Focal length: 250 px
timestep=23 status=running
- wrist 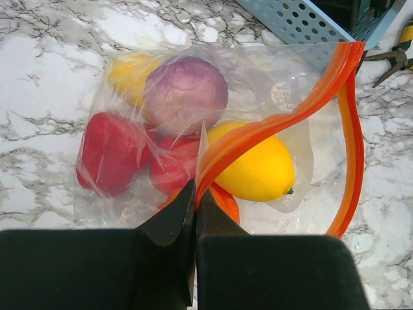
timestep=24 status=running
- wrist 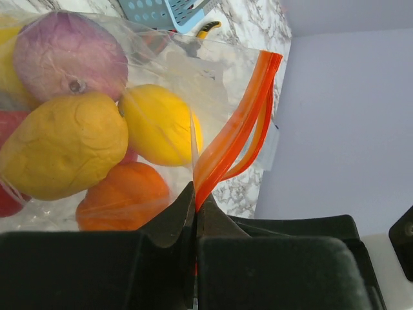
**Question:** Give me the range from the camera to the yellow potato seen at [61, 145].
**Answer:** ~15.6 cm

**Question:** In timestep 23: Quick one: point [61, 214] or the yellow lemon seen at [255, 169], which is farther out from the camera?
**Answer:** point [61, 214]

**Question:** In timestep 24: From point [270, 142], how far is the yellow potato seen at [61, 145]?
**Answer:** ~70.5 cm

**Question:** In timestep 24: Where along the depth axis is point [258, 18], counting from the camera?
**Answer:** ~66.0 cm

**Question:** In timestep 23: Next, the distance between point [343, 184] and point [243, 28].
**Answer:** ~25.6 cm

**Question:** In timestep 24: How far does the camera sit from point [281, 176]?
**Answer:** ~89.5 cm

